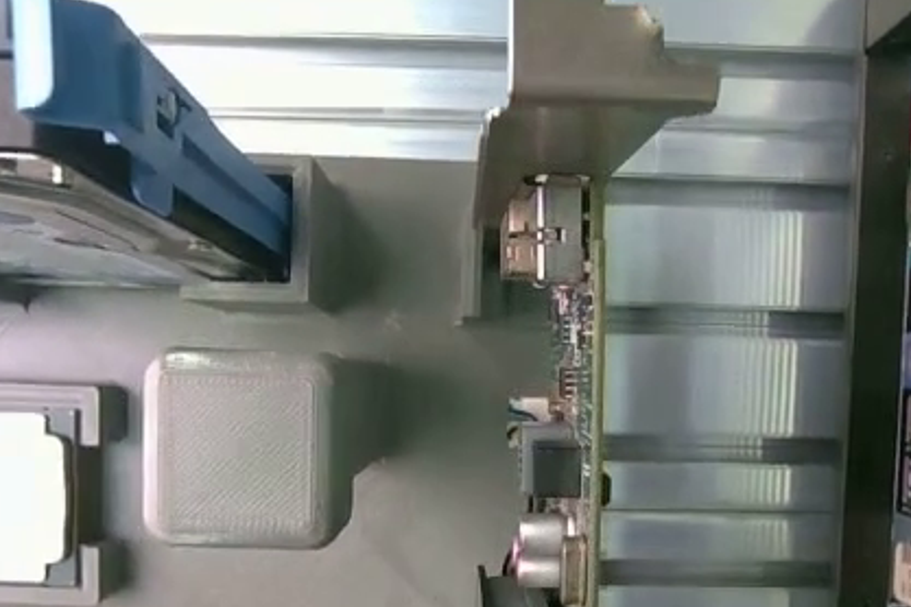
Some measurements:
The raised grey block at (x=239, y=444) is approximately 2.9 cm in width.
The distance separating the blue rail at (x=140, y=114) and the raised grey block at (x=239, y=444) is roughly 4.9 cm.
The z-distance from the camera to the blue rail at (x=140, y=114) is 12.2 cm.
